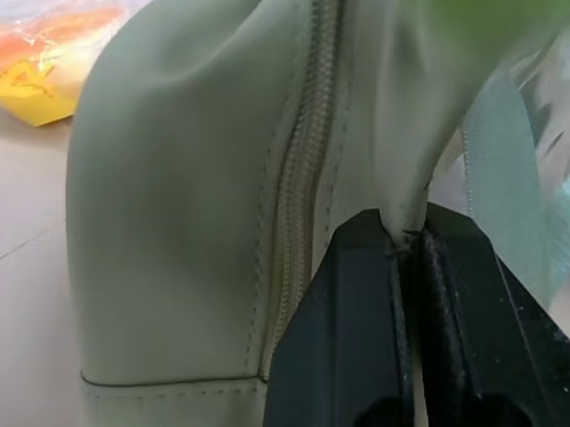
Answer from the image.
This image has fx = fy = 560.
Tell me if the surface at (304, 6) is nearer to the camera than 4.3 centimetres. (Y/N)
N
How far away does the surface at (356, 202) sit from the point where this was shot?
Approx. 10.2 centimetres
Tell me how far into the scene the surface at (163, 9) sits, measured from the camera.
Approx. 11.8 centimetres
